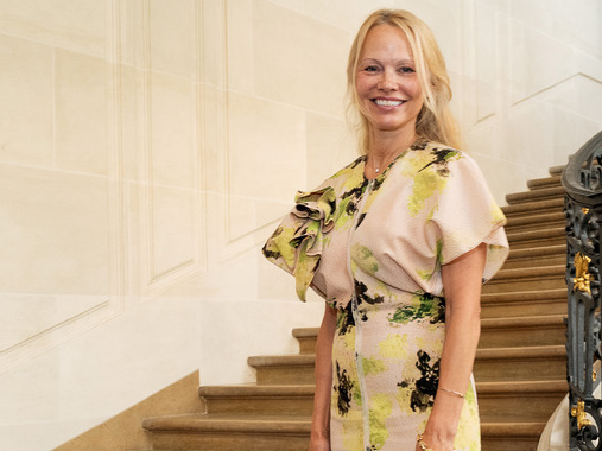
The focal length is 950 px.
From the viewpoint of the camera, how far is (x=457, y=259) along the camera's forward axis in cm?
169

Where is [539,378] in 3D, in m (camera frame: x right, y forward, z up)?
(1.12, 4.42, -0.71)

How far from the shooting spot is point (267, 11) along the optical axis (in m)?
6.07

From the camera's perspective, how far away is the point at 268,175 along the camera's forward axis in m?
6.02

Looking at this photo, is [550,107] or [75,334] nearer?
[75,334]

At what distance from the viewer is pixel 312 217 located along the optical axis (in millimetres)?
1961

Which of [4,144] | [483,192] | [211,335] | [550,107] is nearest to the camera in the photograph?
[483,192]

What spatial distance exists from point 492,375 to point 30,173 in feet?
8.12

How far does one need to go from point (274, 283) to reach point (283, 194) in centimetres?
57

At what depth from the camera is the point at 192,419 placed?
5120 millimetres

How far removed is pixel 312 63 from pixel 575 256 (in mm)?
3089

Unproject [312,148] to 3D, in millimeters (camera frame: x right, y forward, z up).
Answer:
(79, 6316, 507)

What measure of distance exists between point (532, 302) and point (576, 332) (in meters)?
1.60

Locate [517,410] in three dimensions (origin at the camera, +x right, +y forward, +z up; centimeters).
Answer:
(96, 419, -82)

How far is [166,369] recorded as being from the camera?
538cm

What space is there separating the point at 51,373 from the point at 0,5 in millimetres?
1834

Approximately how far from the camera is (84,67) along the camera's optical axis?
16.8 ft

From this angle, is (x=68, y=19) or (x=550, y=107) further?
(x=550, y=107)

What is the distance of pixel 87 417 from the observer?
4969 mm

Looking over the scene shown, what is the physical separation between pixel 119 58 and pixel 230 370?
1.91 m

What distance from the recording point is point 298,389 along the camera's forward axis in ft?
16.6

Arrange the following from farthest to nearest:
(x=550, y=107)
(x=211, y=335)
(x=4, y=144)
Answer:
(x=550, y=107) > (x=211, y=335) > (x=4, y=144)

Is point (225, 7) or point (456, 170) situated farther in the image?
point (225, 7)
